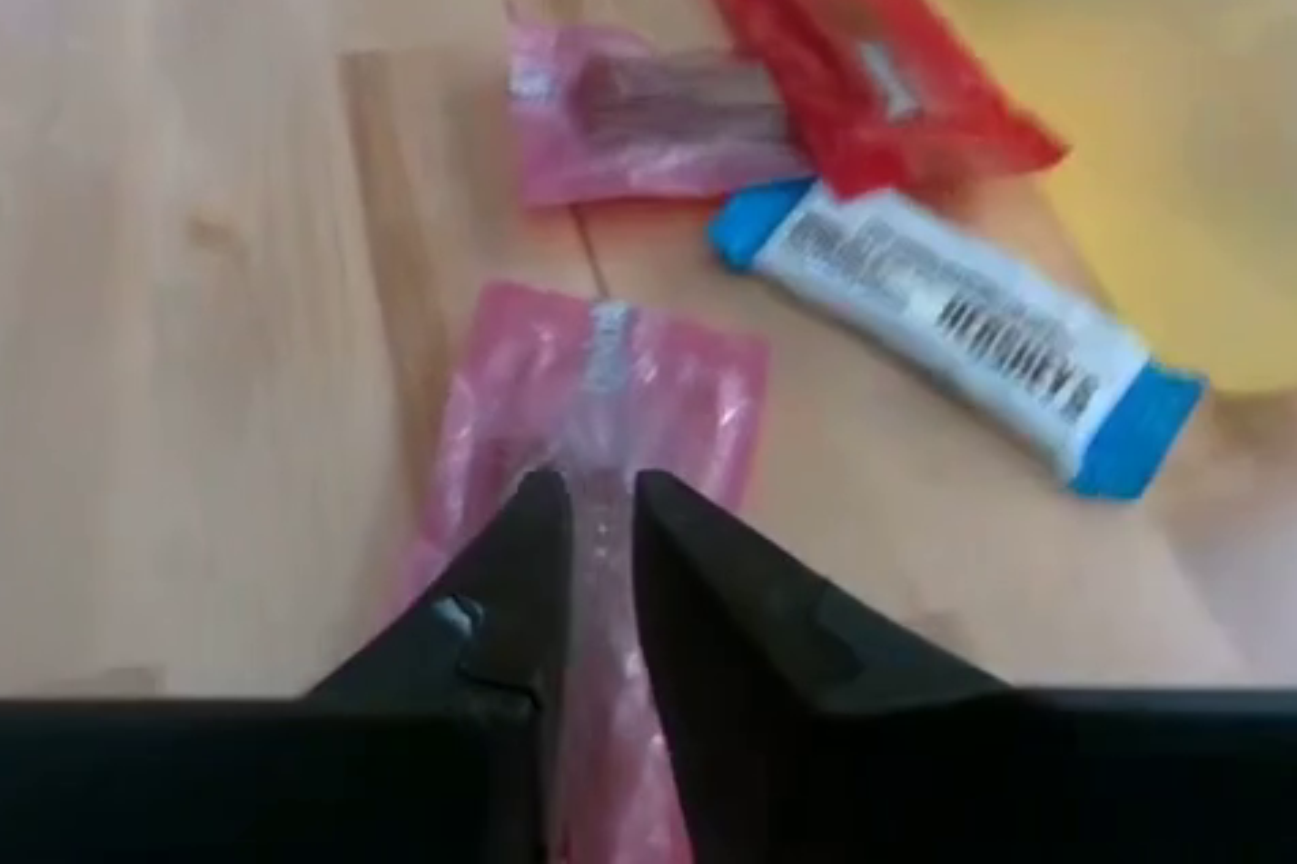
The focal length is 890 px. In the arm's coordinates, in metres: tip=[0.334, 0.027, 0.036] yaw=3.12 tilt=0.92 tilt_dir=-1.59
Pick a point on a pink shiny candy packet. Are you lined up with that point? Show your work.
Pink shiny candy packet: pixel (652, 126)
Where the gripper would land if lowered vertically: (604, 616)
Error right in the picture ~ 0.013 m
Error up in the picture ~ 0.104 m
Picture right, in the arm's axes = (cos(yaw), sin(yaw)) = (cos(3.12), sin(3.12)) = (-1.000, 0.022)
Picture up, in the arm's axes = (-sin(yaw), cos(yaw)) = (-0.022, -1.000)
Move = error right * picture right + error up * picture up = 0.013 * (-1.000, 0.022) + 0.104 * (-0.022, -1.000) = (-0.015, -0.104) m
Target = tip + move = (0.334, 0.027) + (-0.015, -0.104) = (0.319, -0.077) m
Length of the move = sqrt((-0.015)**2 + (-0.104)**2) = 0.105 m
Lined up (within 0.02 m)? 0.105 >= 0.02, so no
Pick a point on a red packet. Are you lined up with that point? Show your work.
Red packet: pixel (911, 124)
Where the gripper would land if lowered vertically: (604, 616)
Error right in the picture ~ 0.067 m
Error up in the picture ~ 0.100 m
Picture right, in the arm's axes = (cos(yaw), sin(yaw)) = (cos(3.12), sin(3.12)) = (-1.000, 0.022)
Picture up, in the arm's axes = (-sin(yaw), cos(yaw)) = (-0.022, -1.000)
Move = error right * picture right + error up * picture up = 0.067 * (-1.000, 0.022) + 0.100 * (-0.022, -1.000) = (-0.069, -0.099) m
Target = tip + move = (0.334, 0.027) + (-0.069, -0.099) = (0.265, -0.072) m
Length of the move = sqrt((-0.069)**2 + (-0.099)**2) = 0.121 m
Lined up (within 0.02 m)? 0.121 >= 0.02, so no
